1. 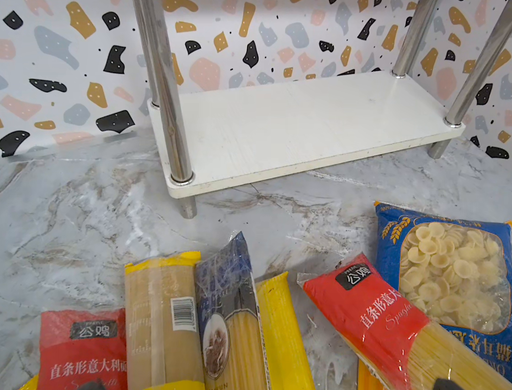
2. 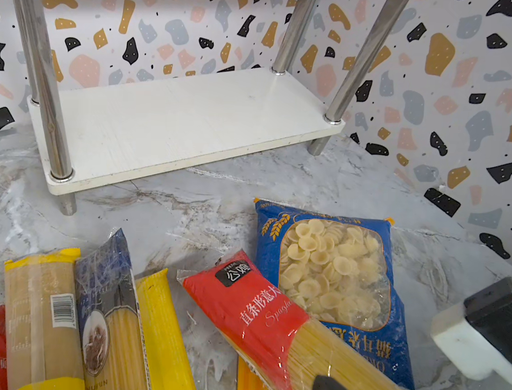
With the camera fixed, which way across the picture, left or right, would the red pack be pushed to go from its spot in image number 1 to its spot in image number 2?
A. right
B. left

B

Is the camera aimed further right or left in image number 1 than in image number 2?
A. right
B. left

B

